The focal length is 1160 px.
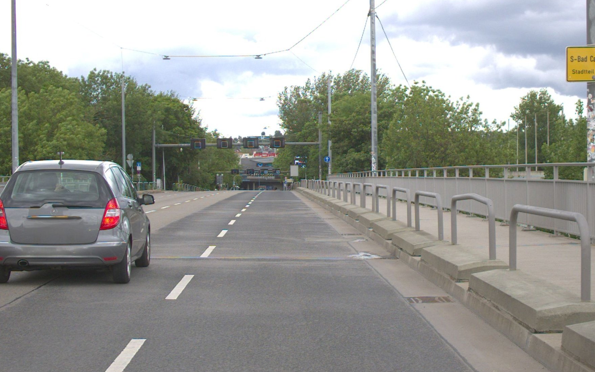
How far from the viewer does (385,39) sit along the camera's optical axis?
6400cm

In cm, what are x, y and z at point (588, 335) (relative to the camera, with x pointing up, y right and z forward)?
(-103, 202, 810)

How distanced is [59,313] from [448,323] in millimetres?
3839

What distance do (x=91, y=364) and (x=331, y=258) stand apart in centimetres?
1030

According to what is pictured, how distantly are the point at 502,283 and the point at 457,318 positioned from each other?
22.7 inches

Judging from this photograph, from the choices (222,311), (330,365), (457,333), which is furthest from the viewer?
(222,311)

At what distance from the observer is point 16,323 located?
35.4ft

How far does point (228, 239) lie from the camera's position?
2321cm

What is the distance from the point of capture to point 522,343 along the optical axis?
32.0 feet

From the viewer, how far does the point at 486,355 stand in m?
9.37

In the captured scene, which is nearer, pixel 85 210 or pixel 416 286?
pixel 85 210

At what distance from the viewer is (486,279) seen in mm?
12187

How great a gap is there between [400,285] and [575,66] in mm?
6702

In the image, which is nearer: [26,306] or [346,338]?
[346,338]

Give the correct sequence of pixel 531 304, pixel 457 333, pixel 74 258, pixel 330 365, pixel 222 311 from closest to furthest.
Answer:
pixel 330 365 < pixel 531 304 < pixel 457 333 < pixel 222 311 < pixel 74 258

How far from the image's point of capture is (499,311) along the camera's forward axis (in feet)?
36.4

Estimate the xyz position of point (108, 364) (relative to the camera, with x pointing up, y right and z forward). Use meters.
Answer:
(-1.33, -1.42, 8.74)

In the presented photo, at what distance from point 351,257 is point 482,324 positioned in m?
8.24

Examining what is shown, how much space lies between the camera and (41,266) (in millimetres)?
13486

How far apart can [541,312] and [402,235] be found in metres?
12.0

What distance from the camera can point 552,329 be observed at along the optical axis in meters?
9.24

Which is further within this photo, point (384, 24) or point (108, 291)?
point (384, 24)

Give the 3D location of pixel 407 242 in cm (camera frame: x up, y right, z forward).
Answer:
(-96, 187, 1977)
